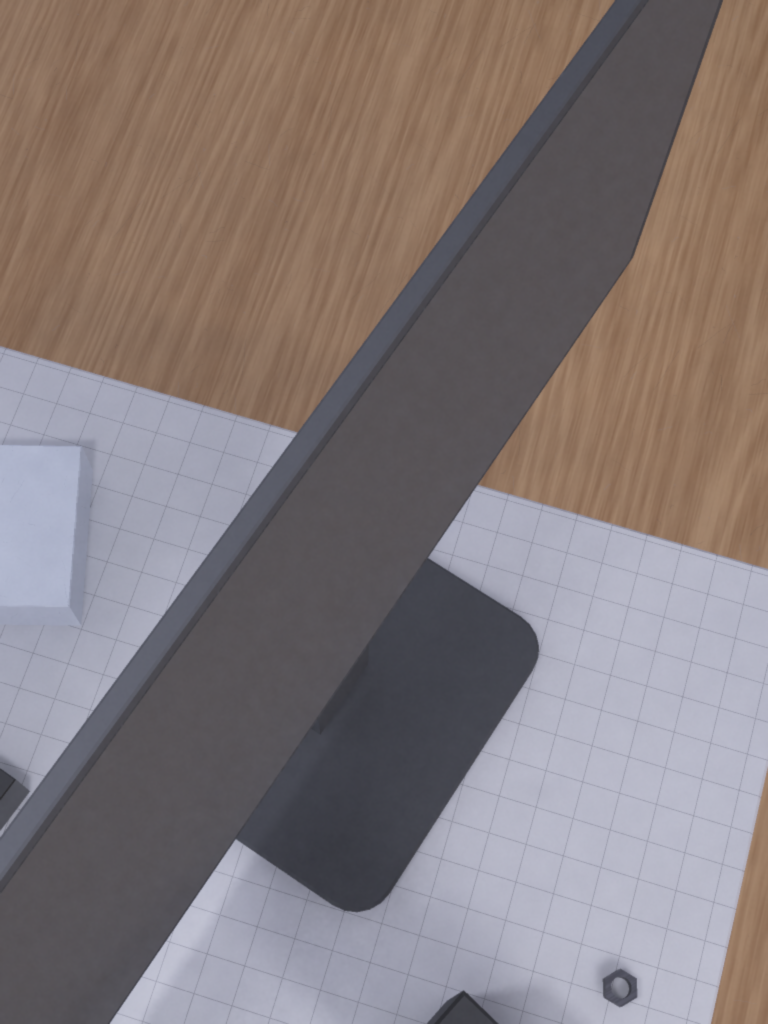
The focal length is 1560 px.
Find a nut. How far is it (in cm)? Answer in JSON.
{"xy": [631, 985], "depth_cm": 94.2}
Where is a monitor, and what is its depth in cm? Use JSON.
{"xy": [347, 571], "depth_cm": 69.0}
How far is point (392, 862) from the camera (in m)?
0.963
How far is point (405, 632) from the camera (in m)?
1.012
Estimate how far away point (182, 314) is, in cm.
179.7
